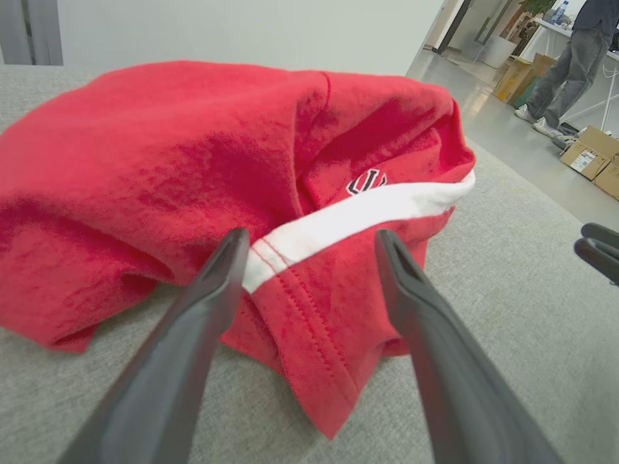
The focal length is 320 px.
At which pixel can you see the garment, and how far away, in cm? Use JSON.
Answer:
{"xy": [178, 174], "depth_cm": 8.7}

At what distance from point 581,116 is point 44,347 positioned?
3751mm

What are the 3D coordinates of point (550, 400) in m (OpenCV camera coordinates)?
(0.140, 0.098, 0.182)

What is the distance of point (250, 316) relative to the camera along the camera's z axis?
0.115 meters

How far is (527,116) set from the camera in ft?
8.375

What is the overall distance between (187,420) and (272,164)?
0.069 metres

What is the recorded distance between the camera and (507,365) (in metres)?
0.183

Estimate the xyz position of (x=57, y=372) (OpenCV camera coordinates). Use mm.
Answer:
(-81, 45, 97)

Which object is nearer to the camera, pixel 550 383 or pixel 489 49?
pixel 550 383

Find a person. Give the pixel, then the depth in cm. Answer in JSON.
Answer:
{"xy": [578, 57], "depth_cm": 220.9}

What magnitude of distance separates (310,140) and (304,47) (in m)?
0.712

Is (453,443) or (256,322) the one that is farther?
(256,322)

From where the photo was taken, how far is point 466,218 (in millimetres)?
281

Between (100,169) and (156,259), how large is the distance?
32 mm

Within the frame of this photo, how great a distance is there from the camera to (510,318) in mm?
212

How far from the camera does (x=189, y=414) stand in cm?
6.6

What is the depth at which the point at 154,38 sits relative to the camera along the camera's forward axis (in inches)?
20.20

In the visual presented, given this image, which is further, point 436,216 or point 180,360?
point 436,216

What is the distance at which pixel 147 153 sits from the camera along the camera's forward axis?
8.1cm
